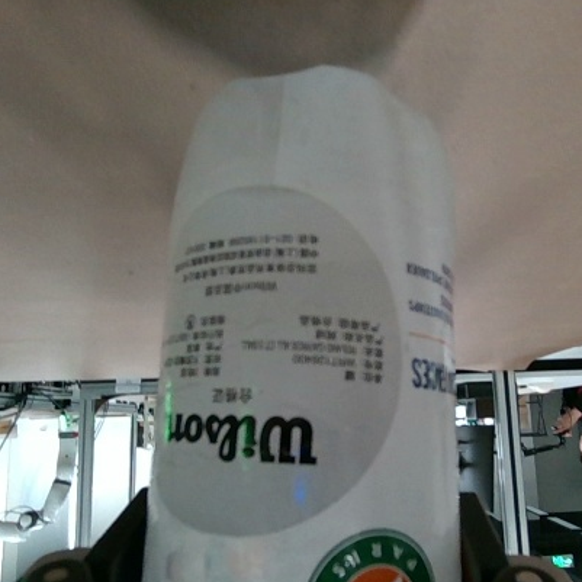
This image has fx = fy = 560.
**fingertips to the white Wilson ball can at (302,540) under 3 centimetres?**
No

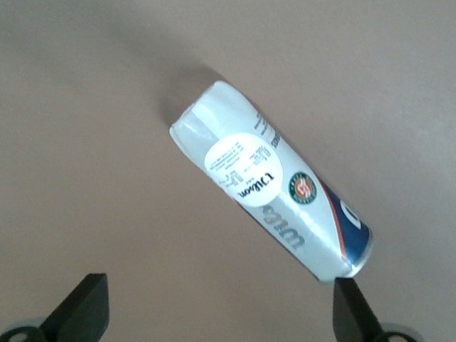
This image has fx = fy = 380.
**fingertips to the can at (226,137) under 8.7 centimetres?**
No

